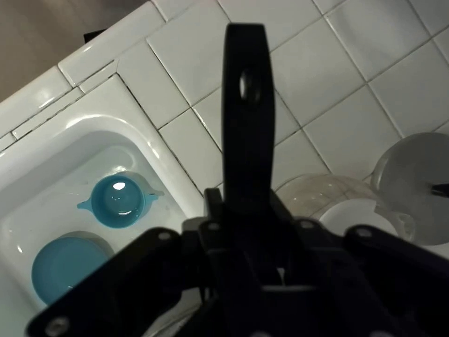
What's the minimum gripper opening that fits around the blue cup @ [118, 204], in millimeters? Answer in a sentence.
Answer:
I'd estimate 100 mm.
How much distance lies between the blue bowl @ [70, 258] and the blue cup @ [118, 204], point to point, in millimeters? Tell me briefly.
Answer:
Around 144 mm.
